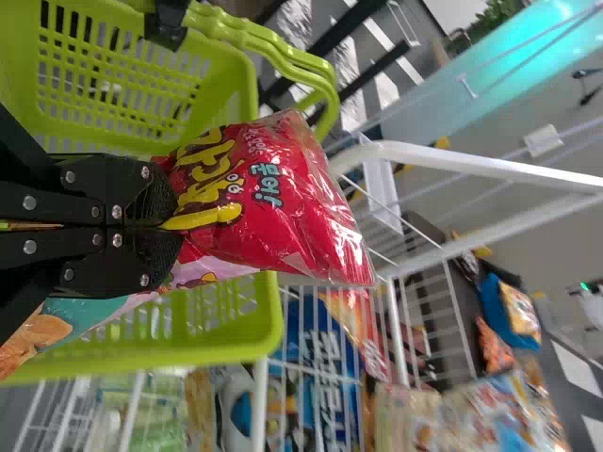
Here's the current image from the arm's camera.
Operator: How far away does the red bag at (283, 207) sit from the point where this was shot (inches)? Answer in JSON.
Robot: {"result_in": 7.6}
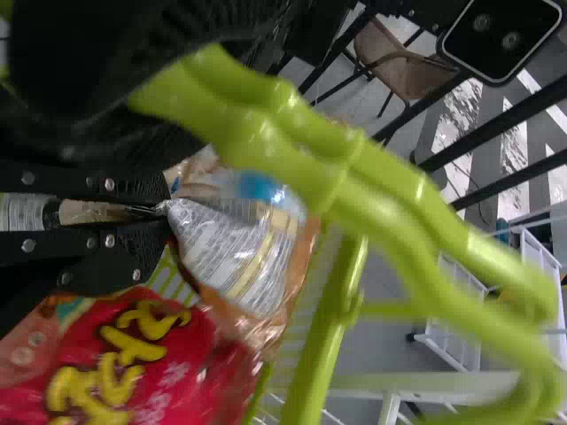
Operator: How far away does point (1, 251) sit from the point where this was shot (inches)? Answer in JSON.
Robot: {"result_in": 3.7}
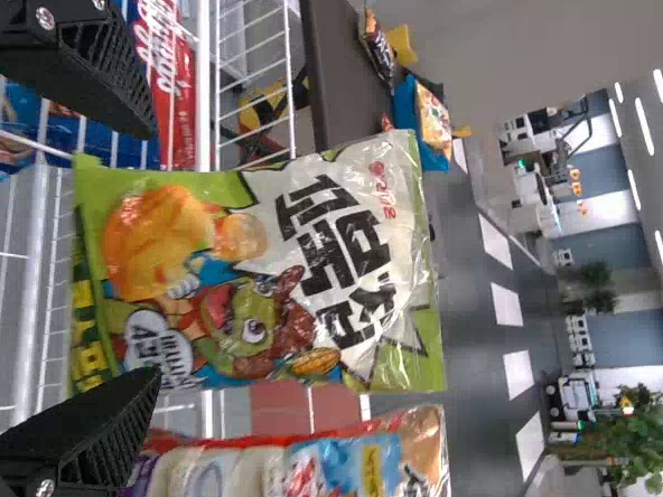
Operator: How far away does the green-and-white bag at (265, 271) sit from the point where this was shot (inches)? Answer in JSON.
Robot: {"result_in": 9.9}
